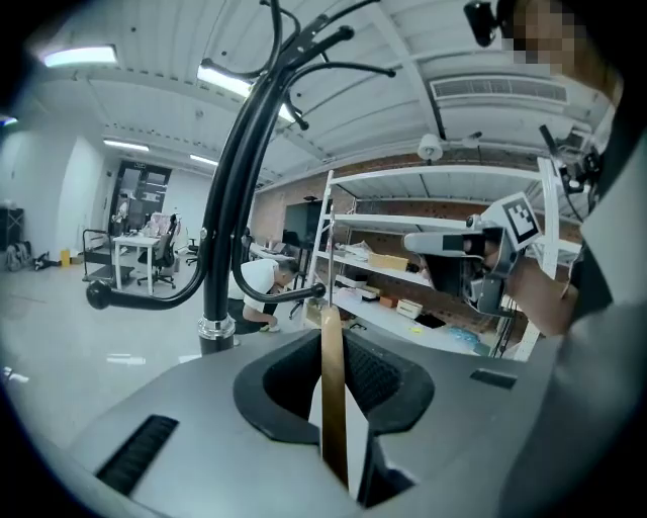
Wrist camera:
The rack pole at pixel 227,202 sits 0.15 meters from the camera.
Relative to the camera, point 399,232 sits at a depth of 1.68 meters.
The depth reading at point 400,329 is 1.06 meters.
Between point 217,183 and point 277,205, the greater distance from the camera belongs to point 277,205.
